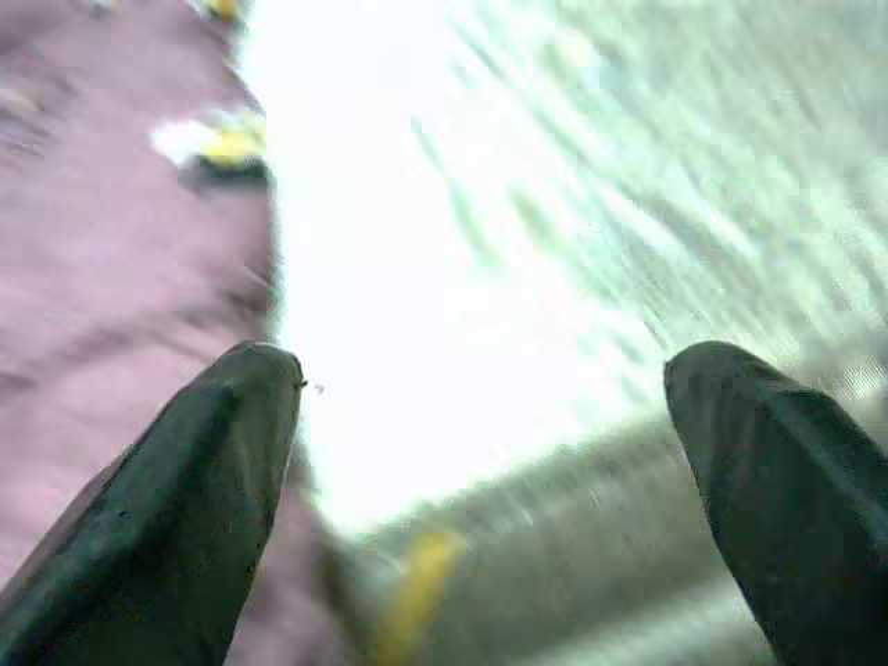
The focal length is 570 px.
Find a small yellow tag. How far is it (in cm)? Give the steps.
Pixel: (416, 584)
Edge pixels: (398, 590), (436, 608)
Size in the image = √((436 − 398)² + (608 − 590)²) = 42 px
Real size ≈ 1.3 cm
Distance from the camera = focal length × real size / size in the image = 570 × 1.3 / 42 = 17.6 cm
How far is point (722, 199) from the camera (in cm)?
23.3
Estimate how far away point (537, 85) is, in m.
0.345
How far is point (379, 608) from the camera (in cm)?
16.1
